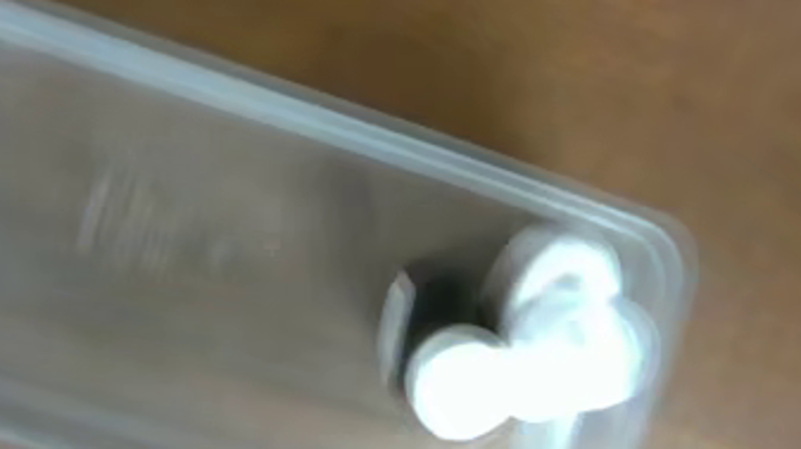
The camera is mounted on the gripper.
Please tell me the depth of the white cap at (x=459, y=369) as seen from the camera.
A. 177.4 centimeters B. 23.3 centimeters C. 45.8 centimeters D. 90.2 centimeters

B

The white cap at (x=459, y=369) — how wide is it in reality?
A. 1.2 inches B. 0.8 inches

A

